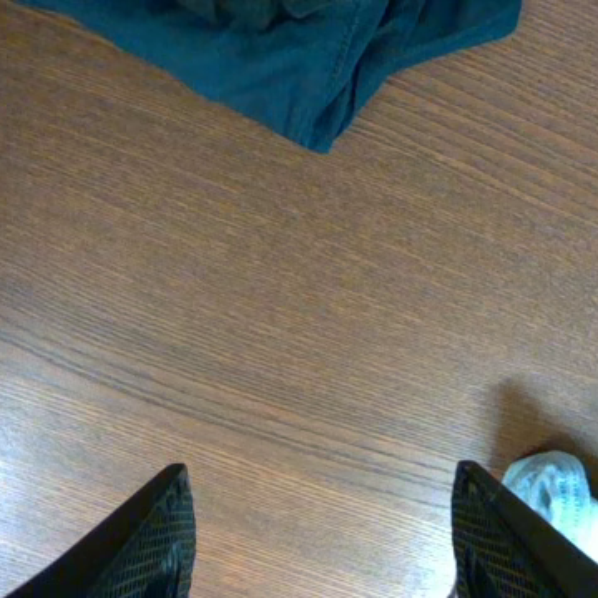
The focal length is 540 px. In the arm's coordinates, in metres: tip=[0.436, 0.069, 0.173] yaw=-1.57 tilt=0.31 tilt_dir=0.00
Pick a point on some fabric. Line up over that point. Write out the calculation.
Fabric: at (289, 58)
Spot straight below the gripper: (326, 315)
Gap right in the image ≈ -0.015 m
Gap up in the image ≈ 0.112 m
Image right, in the arm's axes = (cos(yaw), sin(yaw)) = (cos(-1.57), sin(-1.57)) = (0.001, -1.000)
Image up, in the arm's axes = (-sin(yaw), cos(yaw)) = (1.000, 0.001)
Move = gap right * image right + gap up * image up = -0.015 * (0.001, -1.000) + 0.112 * (1.000, 0.001) = (0.112, 0.015) m
Target = tip + move = (0.436, 0.069) + (0.112, 0.015) = (0.548, 0.084) m
Length of the move = sqrt(0.112^2 + 0.015^2) = 0.113 m
Already lined up (within 0.02 m)? 0.113 >= 0.02, so no
